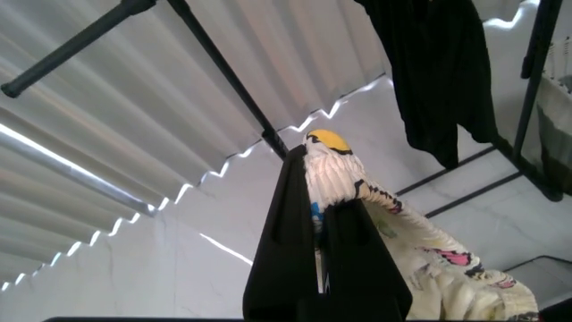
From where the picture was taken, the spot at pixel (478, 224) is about 1.05 m away.
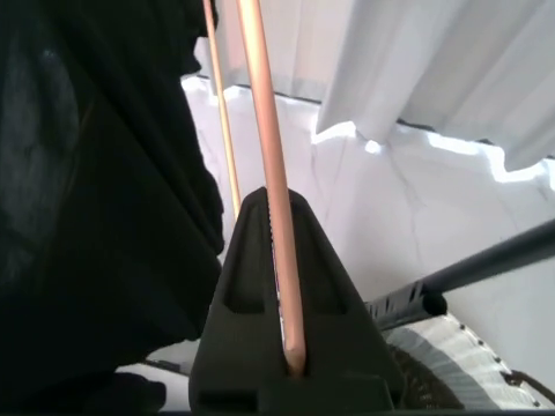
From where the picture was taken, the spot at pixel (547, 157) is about 1.28 m away.
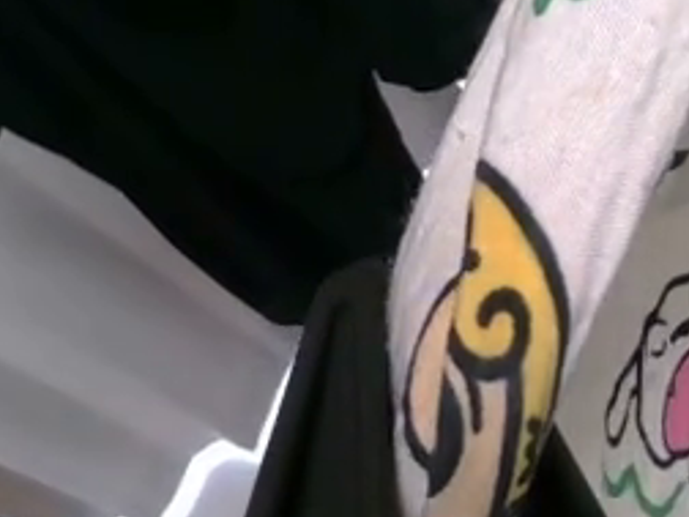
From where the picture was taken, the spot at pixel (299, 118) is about 0.73 m away.
